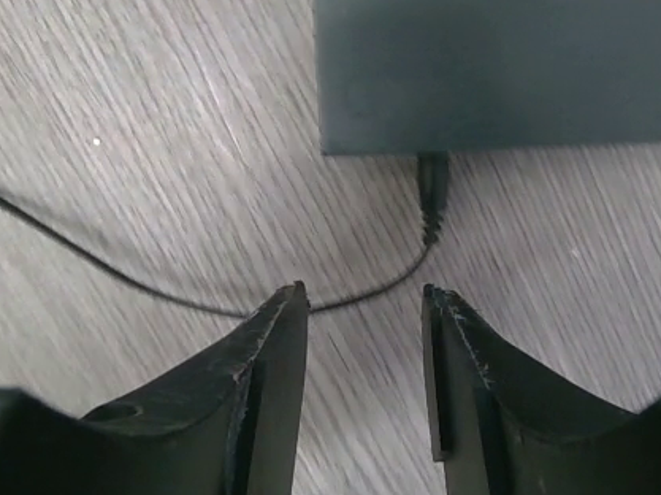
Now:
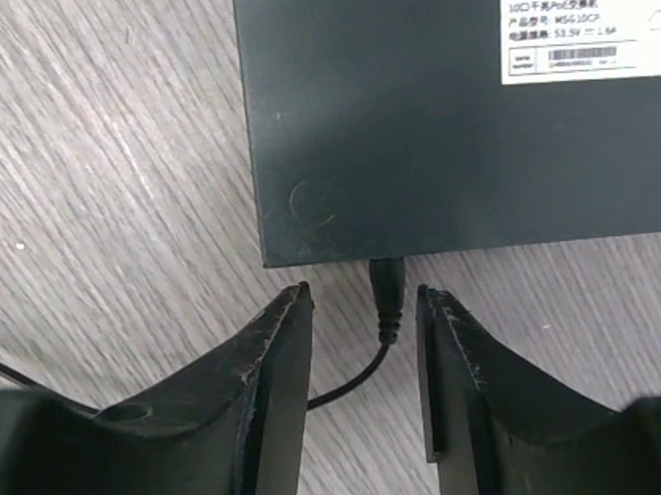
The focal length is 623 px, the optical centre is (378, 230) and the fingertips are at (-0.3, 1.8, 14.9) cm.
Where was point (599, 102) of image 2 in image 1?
[637, 14]
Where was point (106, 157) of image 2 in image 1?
[180, 63]
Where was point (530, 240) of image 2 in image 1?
[565, 144]
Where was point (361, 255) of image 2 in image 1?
[408, 151]
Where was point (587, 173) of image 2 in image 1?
[620, 84]
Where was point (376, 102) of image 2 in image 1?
[428, 6]
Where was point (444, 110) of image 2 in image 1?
[490, 15]
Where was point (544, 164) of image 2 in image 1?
[581, 72]
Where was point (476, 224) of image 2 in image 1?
[515, 128]
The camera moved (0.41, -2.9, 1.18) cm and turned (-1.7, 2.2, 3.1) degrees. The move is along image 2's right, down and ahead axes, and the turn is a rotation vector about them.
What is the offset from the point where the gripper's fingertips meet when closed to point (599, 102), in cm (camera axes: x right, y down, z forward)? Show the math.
In image 1: (637, 14)
Lens distortion: small
Without the rotation = (637, 14) rotated by (1.7, -2.2, -3.1) degrees = (600, -17)
Parallax in y = -17 − 102 = -119 px
Pixels from centre = -17 − 230 = -247 px
Depth = (focal length × move down − pixels from centre × move ahead) ÷ parallax = (623 × (-2.9) − (-247) × 1.18) ÷ (-119) = (-1806.7 − (-291.46)) ÷ (-119) = -1515.24 ÷ (-119) = 12.7 cm
Right of the camera = (x − centre x) × depth ÷ focal length = (599 − 378) × 12.7 ÷ 623 = 4.5 cm
Down from the camera = (y − centre y) × depth ÷ focal length = (102 − 230) × 12.7 ÷ 623 = -2.6 cm
From the fingertips = (right, down, depth) − fingertips = (4.5, -2.6, 12.7) − (-0.3, 1.8, 14.9) = (4.8, -4.4, -2.2) cm
Between the fingers? no
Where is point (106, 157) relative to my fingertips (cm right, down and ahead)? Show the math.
In image 1: (180, 63)
Lens distortion: small
Without the rotation = (180, 63) rotated by (1.7, -2.2, -3.1) degrees = (142, 53)
Parallax in y = 53 − 157 = -104 px
Pixels from centre = 53 − 230 = -177 px
Depth = (focal length × move down − pixels from centre × move ahead) ÷ parallax = (623 × (-2.9) − (-177) × 1.18) ÷ (-104) = (-1806.7 − (-208.86)) ÷ (-104) = -1597.84 ÷ (-104) = 15.4 cm
Right of the camera = (x − centre x) × depth ÷ focal length = (106 − 378) × 15.4 ÷ 623 = -6.7 cm
Down from the camera = (y − centre y) × depth ÷ focal length = (157 − 230) × 15.4 ÷ 623 = -1.8 cm
From the fingertips = (right, down, depth) − fingertips = (-6.7, -1.8, 15.4) − (-0.3, 1.8, 14.9) = (-6.4, -3.6, 0.5) cm
Between the fingers? no
